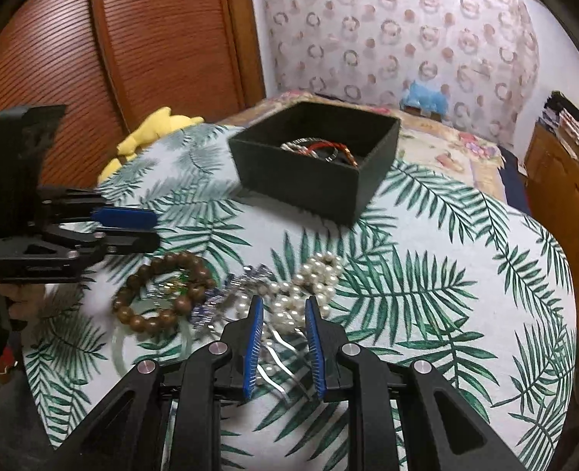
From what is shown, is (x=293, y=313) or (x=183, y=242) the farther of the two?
(x=183, y=242)

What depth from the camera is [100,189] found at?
11.95 inches

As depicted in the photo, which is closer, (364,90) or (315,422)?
(315,422)

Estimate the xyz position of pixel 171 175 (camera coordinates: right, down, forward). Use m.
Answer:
(-0.158, -0.082, 0.284)

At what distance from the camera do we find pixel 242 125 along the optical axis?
3.195 feet

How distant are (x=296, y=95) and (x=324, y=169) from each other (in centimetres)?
139.2

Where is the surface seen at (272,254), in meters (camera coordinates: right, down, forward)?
(-0.013, 0.014, 0.179)

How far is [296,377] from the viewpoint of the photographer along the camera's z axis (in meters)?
0.118

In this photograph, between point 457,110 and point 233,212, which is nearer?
point 233,212

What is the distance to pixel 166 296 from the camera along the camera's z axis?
15.8 centimetres

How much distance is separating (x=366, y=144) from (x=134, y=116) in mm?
955

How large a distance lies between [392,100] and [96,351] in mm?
2146

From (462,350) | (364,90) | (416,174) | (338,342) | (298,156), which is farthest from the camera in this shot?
(364,90)

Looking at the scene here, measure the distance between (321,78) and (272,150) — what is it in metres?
2.079

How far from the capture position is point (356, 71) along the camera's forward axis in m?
1.558

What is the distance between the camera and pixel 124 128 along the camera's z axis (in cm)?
73.9

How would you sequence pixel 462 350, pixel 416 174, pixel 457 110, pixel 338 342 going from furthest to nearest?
pixel 457 110, pixel 416 174, pixel 462 350, pixel 338 342

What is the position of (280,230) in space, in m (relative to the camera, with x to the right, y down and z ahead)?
(-0.008, -0.004, 0.195)

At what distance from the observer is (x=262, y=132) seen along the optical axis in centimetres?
23.3

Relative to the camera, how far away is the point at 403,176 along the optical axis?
23.1 cm

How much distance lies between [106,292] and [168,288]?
8.1cm

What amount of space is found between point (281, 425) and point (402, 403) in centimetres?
7.4

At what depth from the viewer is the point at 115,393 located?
4.6 centimetres
